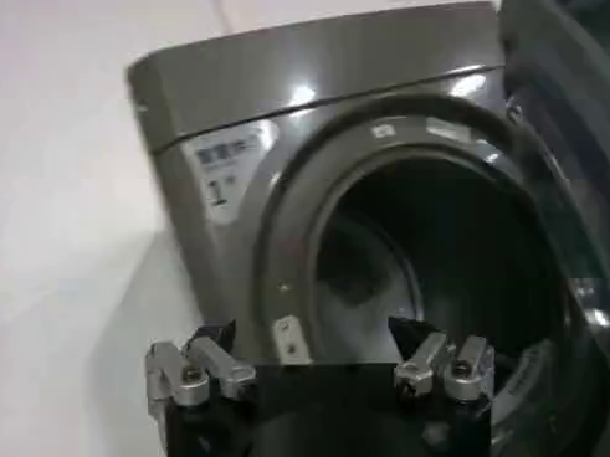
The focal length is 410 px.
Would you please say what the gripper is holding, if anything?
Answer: Nothing, it looks empty
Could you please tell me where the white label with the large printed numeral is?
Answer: It is on the front of the grey machine, to the left of the round opening.
What's the camera's distance to the dryer at pixel <309, 62>? I need it in cm.
Answer: 61.0
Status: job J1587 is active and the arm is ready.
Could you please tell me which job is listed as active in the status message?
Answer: The active job is J1587.
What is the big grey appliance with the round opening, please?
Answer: A front-loading washer or dryer
